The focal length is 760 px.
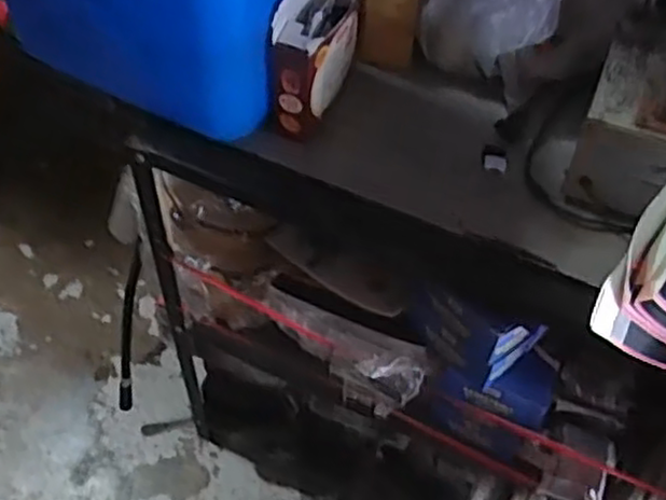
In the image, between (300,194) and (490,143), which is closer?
(490,143)

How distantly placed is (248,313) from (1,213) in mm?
1031

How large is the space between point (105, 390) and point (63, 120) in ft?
2.271

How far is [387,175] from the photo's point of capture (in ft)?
2.677

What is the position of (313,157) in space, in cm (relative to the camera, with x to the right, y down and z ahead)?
(-2.1, -9.9, 81.4)

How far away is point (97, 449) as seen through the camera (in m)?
1.413

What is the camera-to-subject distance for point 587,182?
2.389 ft

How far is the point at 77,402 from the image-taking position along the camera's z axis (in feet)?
4.776

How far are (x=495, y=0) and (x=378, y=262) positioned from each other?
323mm

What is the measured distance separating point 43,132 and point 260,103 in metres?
1.212

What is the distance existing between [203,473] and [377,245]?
70.9cm

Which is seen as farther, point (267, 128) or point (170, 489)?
point (170, 489)

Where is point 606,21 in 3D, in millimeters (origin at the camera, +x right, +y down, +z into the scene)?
(293, -245, 799)

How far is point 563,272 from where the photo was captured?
0.712 metres

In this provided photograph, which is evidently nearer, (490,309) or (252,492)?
(490,309)

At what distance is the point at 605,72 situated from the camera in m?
0.711

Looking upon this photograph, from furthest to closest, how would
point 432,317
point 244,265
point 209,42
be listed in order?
point 244,265
point 432,317
point 209,42

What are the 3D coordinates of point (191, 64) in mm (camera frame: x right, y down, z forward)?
(-136, -179, 731)

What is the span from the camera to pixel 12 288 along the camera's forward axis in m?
1.607

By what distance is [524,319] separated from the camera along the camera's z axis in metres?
0.770

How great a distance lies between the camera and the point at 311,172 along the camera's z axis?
31.69 inches

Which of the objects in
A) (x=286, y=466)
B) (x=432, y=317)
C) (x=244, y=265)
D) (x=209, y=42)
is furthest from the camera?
(x=286, y=466)

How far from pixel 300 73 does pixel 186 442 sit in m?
0.905
